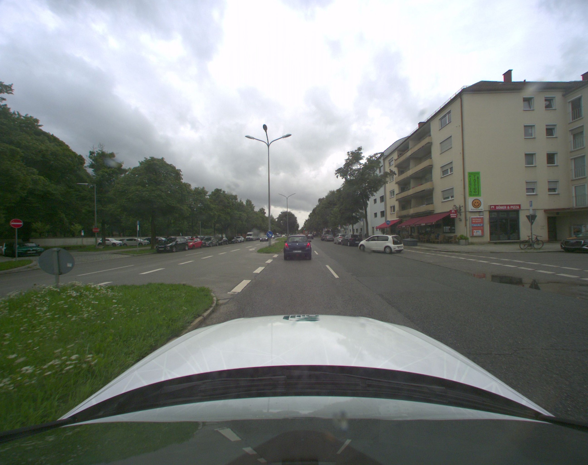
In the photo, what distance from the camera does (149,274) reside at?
912 cm

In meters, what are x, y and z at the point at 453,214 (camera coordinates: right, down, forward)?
(15.66, -1.66, 22.14)

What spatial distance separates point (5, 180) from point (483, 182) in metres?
34.4

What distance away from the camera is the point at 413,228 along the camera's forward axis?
3133 centimetres

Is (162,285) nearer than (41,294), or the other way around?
(41,294)

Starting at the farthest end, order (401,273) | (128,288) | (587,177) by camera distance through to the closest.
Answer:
(587,177), (401,273), (128,288)

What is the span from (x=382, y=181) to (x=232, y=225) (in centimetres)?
3880

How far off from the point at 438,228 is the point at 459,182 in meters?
5.76

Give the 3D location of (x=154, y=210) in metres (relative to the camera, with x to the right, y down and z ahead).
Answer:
(-16.57, -2.32, 25.39)

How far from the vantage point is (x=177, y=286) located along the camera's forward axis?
230 inches

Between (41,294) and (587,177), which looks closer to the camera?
(41,294)

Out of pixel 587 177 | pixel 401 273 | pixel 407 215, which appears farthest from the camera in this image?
pixel 407 215

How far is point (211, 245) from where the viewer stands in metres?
34.1

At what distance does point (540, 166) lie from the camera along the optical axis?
21408 mm

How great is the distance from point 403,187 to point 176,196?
33051 mm

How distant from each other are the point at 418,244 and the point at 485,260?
38.0 feet

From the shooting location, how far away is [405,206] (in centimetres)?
3819

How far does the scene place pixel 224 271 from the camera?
9029 mm

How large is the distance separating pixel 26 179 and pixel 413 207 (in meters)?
36.2

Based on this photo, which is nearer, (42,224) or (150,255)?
(150,255)

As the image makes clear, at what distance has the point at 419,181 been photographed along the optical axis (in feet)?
102

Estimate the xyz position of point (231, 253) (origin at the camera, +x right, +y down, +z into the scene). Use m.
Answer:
(-5.50, 1.83, 18.23)

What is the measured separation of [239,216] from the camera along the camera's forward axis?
5116 cm
